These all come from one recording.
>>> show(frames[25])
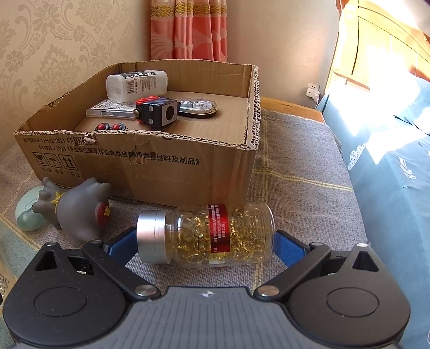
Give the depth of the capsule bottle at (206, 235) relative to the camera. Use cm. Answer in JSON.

{"estimate_cm": 12.5}

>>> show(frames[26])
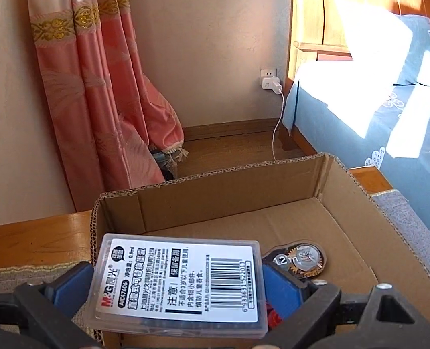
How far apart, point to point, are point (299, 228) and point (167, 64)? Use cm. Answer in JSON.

{"estimate_cm": 108.8}

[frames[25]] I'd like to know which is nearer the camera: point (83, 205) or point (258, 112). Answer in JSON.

{"estimate": "point (83, 205)"}

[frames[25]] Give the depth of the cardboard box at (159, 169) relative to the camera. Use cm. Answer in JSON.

{"estimate_cm": 14.8}

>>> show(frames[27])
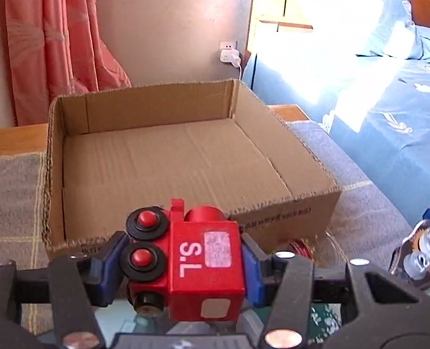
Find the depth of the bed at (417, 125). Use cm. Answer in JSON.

{"estimate_cm": 84.7}

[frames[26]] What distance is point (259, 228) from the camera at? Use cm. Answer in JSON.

{"estimate_cm": 31.2}

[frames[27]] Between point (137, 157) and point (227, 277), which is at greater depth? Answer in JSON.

{"estimate": "point (137, 157)"}

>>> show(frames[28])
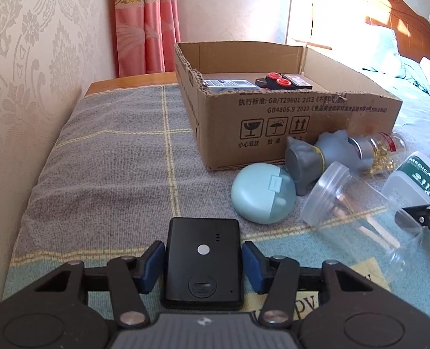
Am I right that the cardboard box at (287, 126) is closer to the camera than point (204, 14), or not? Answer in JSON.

{"estimate": true}

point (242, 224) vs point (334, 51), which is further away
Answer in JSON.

{"estimate": "point (334, 51)"}

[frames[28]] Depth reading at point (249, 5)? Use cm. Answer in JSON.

{"estimate_cm": 118.4}

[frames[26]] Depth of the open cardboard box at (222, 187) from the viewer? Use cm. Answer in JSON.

{"estimate_cm": 29.6}

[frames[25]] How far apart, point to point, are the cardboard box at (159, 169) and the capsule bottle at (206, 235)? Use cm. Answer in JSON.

{"estimate_cm": 5.9}

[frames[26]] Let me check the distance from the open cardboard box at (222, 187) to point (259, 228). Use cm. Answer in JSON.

{"estimate_cm": 6.2}

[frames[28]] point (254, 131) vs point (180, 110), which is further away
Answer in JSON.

{"estimate": "point (180, 110)"}

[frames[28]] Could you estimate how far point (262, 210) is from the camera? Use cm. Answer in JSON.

{"estimate_cm": 17.1}

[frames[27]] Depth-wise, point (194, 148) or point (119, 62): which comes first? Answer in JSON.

{"estimate": "point (194, 148)"}

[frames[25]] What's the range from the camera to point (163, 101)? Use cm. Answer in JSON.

{"estimate_cm": 23.1}

